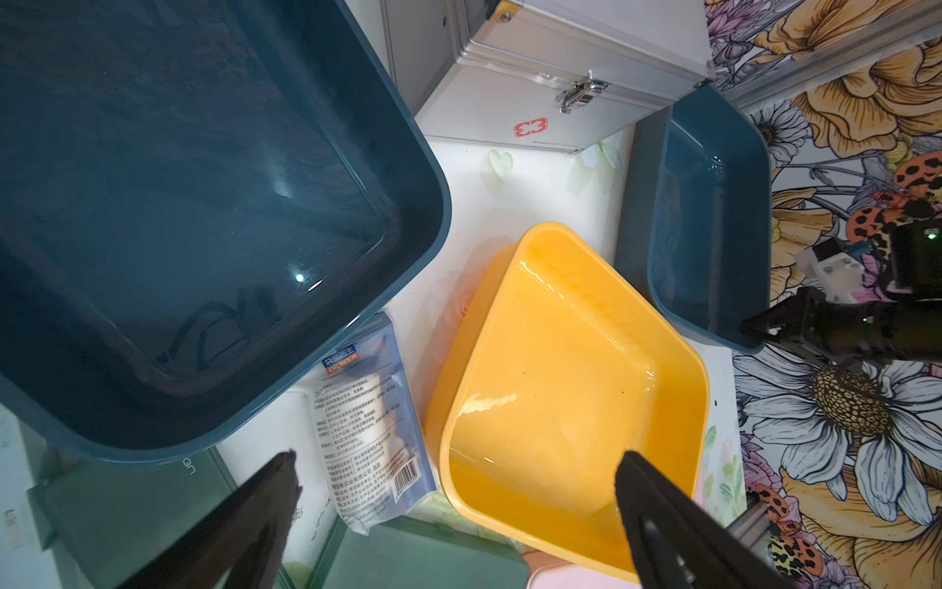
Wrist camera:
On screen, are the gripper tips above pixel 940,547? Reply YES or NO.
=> YES
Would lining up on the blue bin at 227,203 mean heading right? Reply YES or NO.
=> NO
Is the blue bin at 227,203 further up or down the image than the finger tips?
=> Up
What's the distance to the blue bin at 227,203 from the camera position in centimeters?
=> About 24 cm
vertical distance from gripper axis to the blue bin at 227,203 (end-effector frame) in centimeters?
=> Up: 3 cm
